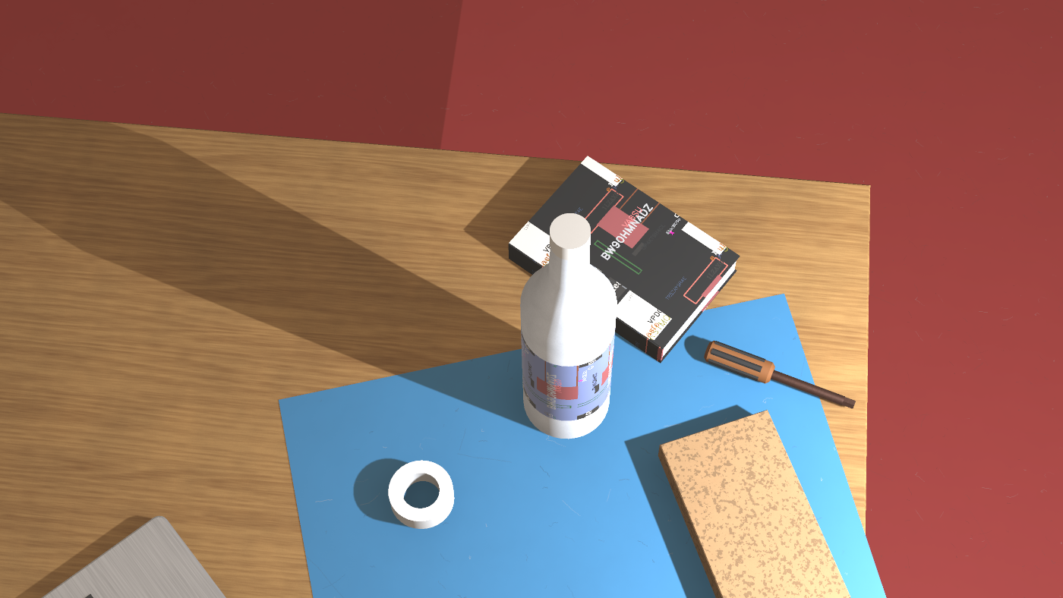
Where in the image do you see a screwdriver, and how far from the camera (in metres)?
(764, 371), 1.486 metres

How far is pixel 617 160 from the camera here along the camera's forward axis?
2586 millimetres

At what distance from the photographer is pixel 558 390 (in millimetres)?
1390

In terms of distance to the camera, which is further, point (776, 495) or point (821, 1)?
point (821, 1)

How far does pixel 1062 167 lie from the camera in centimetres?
257.3

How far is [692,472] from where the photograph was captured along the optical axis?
1437 millimetres

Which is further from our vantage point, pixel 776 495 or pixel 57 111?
pixel 57 111

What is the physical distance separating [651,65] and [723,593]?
141.5 centimetres

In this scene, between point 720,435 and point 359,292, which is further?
point 359,292

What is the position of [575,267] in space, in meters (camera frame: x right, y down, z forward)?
(0.032, -0.023, 1.250)

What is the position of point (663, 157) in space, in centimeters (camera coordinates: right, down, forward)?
(20.2, -21.6, 258.8)

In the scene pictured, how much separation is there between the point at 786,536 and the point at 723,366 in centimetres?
16.8

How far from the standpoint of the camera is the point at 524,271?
155.7 cm

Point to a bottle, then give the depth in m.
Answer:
(567, 335), 1.308 m

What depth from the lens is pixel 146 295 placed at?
5.082 feet

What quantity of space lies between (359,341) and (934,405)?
3.729ft

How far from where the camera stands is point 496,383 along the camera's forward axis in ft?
4.937

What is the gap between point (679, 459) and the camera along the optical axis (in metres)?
1.442

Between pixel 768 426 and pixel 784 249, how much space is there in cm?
19.3
